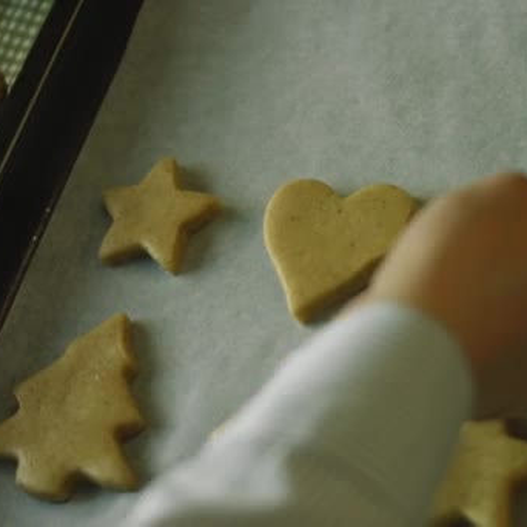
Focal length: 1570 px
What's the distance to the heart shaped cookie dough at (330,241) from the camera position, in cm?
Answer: 57.2cm, roughly.
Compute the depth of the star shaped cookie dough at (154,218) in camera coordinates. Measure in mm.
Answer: About 607mm from the camera.
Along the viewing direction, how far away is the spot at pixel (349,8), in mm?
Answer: That's 647mm.
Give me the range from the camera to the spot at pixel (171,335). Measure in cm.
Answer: Looks like 58.4cm.
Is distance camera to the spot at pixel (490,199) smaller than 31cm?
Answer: No.
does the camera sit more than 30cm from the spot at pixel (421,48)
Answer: Yes.
